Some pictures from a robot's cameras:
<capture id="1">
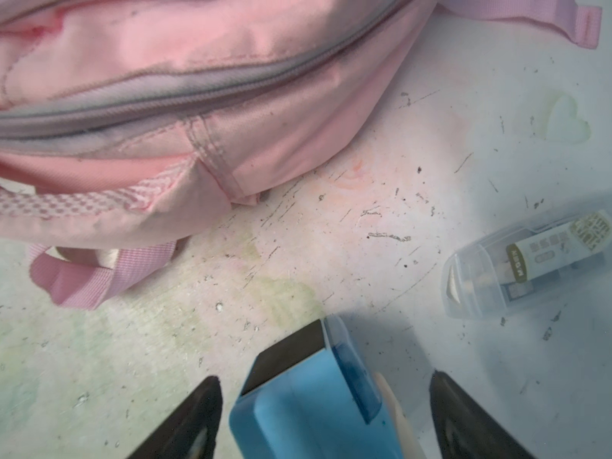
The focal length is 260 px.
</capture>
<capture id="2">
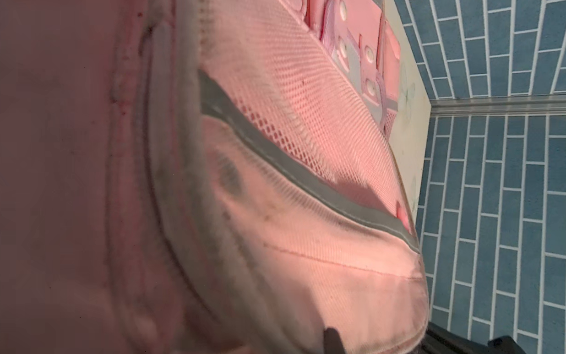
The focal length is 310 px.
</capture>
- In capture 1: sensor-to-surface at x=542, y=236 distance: 145 mm
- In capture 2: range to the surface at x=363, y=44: 269 mm
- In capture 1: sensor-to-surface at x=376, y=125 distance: 167 mm
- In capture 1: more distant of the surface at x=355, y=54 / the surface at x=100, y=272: the surface at x=100, y=272
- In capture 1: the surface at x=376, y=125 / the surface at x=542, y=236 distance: 118 mm
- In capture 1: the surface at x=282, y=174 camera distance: 136 mm
